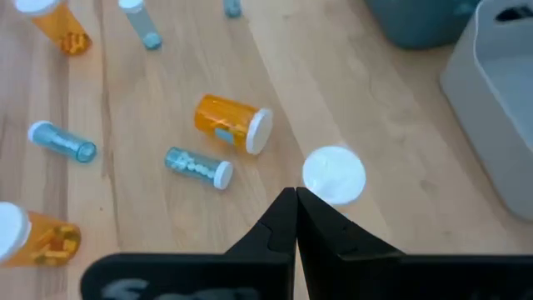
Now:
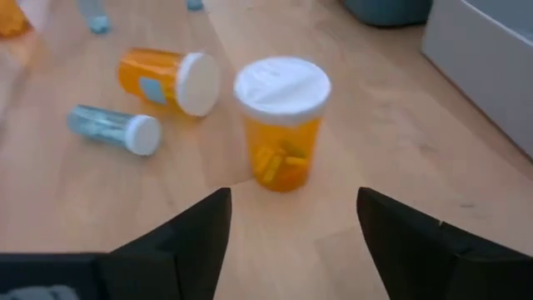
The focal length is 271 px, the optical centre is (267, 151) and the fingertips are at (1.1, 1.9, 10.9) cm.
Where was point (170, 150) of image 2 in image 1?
[240, 181]
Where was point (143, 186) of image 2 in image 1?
[227, 211]
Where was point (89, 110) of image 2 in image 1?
[179, 152]
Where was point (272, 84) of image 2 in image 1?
[327, 175]
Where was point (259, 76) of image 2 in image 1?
[317, 165]
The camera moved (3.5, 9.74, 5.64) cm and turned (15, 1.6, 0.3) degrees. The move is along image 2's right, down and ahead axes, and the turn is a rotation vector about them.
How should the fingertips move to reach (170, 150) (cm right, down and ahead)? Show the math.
Match in image 1: (240, 181)
Lens distortion: small
Without the rotation = (240, 181) rotated by (-15, -1.6, -0.3) degrees = (231, 257)
Parallax in y = 257 - 150 = 107 px
Pixels from centre = 257 - 151 = 106 px
Depth = (focal length × move down - pixels from centre × move ahead) / parallax = (271 × 9.74 - 106 × 5.64) / 107 = (2639.54 - 597.84) / 107 = 2041.7 / 107 = 19.1 cm
Right of the camera = (x - centre x) × depth / focal length = (170 - 267) × 19.1 / 271 = -6.8 cm
Down from the camera = (y - centre y) × depth / focal length = (150 - 151) × 19.1 / 271 = -0.1 cm
Offset = (right, down, depth) - fingertips = (-6.8, -0.1, 19.1) - (1.1, 1.9, 10.9) = (-7.9, -2.0, 8.2) cm
Between the fingers? no
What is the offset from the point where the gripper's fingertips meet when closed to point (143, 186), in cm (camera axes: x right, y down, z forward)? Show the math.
Match in image 1: (227, 211)
Lens distortion: small
Without the rotation = (227, 211) rotated by (-15, -1.6, -0.3) degrees = (215, 293)
Parallax in y = 293 - 186 = 107 px
Pixels from centre = 293 - 151 = 142 px
Depth = (focal length × move down - pixels from centre × move ahead) / parallax = (271 × 9.74 - 142 × 5.64) / 107 = (2639.54 - 800.88) / 107 = 1838.66 / 107 = 17.2 cm
Right of the camera = (x - centre x) × depth / focal length = (143 - 267) × 17.2 / 271 = -7.9 cm
Down from the camera = (y - centre y) × depth / focal length = (186 - 151) × 17.2 / 271 = 2.2 cm
Offset = (right, down, depth) - fingertips = (-7.9, 2.2, 17.2) - (1.1, 1.9, 10.9) = (-9.0, 0.3, 6.3) cm
Between the fingers? no
